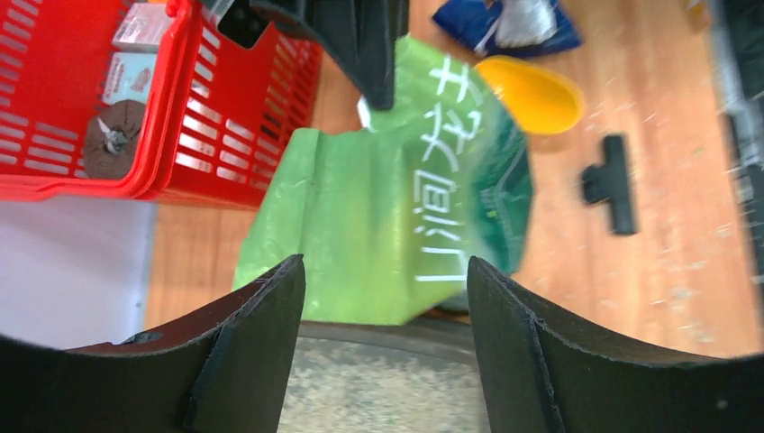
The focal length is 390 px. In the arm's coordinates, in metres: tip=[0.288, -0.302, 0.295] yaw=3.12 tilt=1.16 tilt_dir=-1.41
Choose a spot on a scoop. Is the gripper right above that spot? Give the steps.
Scoop: pixel (542, 98)
Spot straight below the gripper: (448, 284)
Offset right in the image ≈ 0.069 m
Offset up in the image ≈ 0.199 m
Image right, in the arm's axes = (cos(yaw), sin(yaw)) = (cos(3.12), sin(3.12)) = (-1.000, 0.022)
Image up, in the arm's axes = (-sin(yaw), cos(yaw)) = (-0.022, -1.000)
Move = offset right × image right + offset up × image up = 0.069 × (-1.000, 0.022) + 0.199 × (-0.022, -1.000) = (-0.073, -0.197) m
New position = tip + move = (0.288, -0.302) + (-0.073, -0.197) = (0.215, -0.499) m
Length of the move = √((-0.073)² + (-0.197)²) = 0.210 m
Lined up (within 0.02 m)? 0.210 ≥ 0.02, so no
